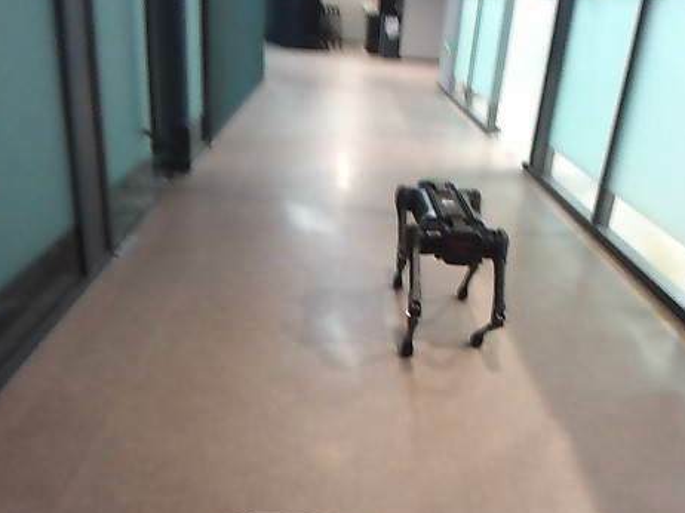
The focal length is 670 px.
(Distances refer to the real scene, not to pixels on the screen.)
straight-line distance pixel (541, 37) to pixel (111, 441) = 4.08 m.
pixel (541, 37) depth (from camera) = 4.71 m.
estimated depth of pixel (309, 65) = 7.99 m.
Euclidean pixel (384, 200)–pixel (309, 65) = 4.58 m.
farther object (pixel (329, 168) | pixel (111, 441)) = Pixel (329, 168).
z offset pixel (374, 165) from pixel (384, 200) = 0.77 m.
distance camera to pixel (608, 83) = 3.52 m.
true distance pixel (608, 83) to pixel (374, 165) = 1.64 m.
